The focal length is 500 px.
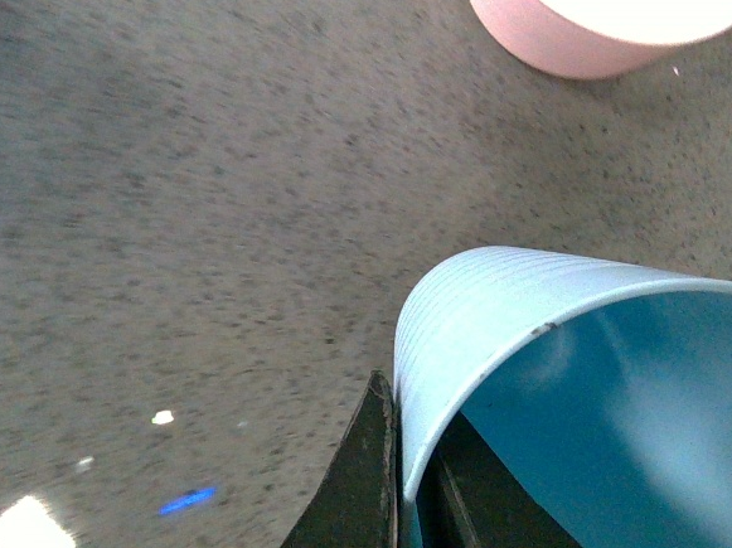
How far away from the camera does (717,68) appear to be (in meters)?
0.238

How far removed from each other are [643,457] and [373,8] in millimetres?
194

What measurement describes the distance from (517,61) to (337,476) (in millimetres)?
206

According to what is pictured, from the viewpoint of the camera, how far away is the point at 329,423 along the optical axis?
0.182 meters

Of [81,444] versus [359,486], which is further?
[81,444]

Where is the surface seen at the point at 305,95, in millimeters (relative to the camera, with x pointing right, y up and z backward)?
(-24, 72, -201)

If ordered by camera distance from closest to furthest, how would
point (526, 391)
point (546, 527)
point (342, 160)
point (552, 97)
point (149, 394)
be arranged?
point (546, 527) < point (526, 391) < point (149, 394) < point (342, 160) < point (552, 97)

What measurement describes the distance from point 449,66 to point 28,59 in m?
0.166

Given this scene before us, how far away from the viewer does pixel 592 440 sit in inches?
5.49

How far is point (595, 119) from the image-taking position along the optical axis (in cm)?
22.2

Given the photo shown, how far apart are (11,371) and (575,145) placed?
0.770 ft

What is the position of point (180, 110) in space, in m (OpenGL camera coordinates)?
(-0.071, 0.063, -0.191)

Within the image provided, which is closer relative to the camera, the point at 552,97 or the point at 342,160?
the point at 342,160

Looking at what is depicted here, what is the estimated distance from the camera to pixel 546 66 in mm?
209

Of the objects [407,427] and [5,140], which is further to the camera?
[5,140]

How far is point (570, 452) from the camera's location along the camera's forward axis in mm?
140

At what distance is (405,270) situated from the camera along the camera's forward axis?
19.6 centimetres

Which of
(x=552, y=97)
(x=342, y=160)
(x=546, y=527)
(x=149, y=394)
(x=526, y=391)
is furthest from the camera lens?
(x=552, y=97)

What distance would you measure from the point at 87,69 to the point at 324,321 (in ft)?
0.434

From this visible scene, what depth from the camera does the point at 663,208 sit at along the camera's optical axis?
8.66 inches

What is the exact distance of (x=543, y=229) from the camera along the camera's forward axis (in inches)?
8.21

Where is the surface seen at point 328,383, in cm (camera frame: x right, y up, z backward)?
(-1.4, -4.0, -18.4)

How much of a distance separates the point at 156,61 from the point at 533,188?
16.0 centimetres
